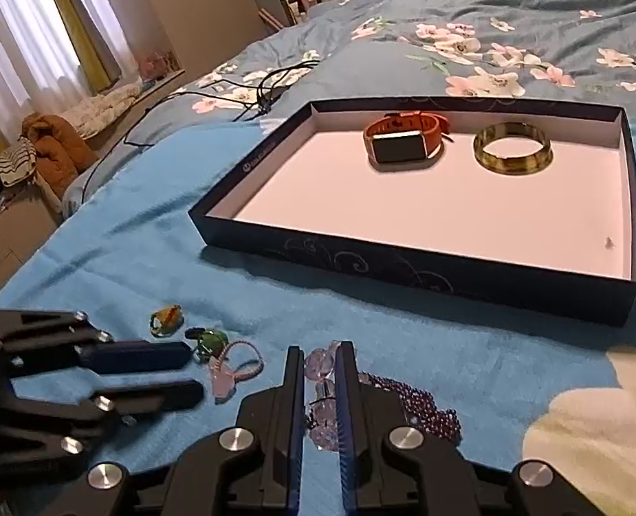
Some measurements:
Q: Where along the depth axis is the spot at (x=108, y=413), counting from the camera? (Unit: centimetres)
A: 15.8
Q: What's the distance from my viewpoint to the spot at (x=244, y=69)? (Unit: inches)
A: 44.7
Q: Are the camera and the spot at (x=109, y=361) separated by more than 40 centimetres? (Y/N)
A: N.
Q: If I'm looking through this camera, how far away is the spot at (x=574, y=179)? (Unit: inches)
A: 9.9
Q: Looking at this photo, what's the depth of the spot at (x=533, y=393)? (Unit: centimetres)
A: 16.3
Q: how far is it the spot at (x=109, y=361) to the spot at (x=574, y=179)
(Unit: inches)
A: 12.3
